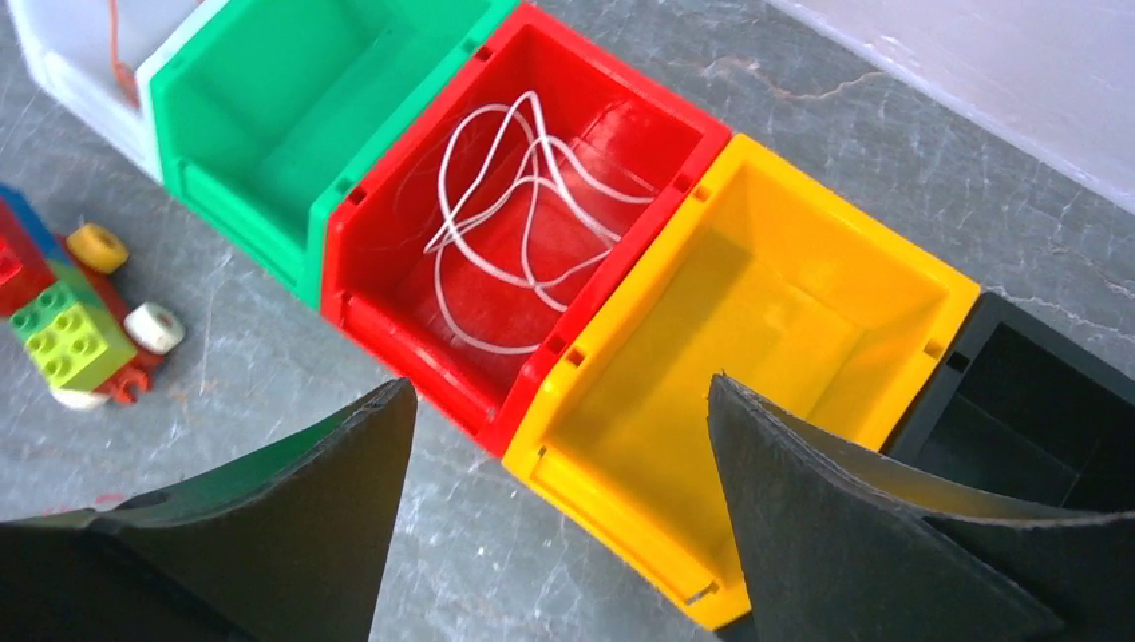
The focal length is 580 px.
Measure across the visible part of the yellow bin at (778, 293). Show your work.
True size ≈ 18.4 cm
Edge pixels: (606, 543), (868, 216)
Apparent size = sqrt((868 - 606)^2 + (543 - 216)^2) = 419 px
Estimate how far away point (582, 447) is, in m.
0.29
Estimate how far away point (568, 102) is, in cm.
30.3
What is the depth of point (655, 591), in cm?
28.7
